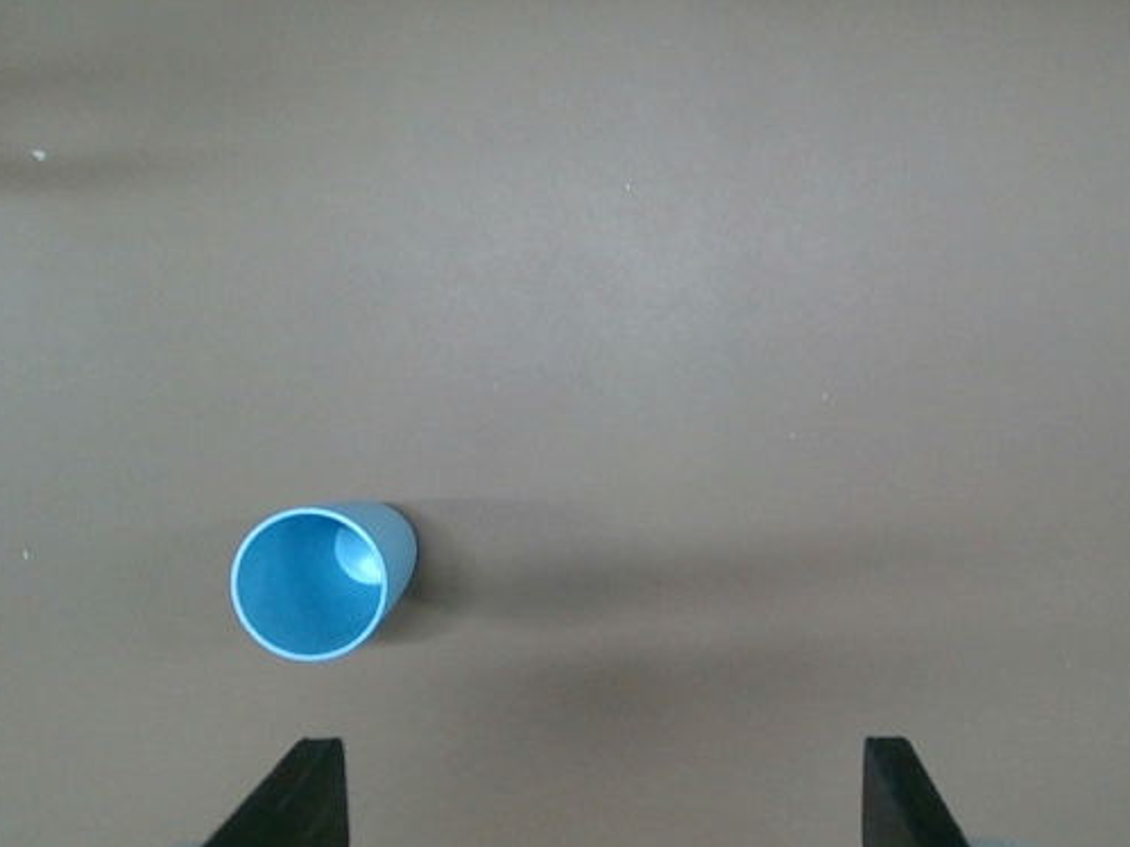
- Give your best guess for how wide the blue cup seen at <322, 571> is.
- 9.4 cm
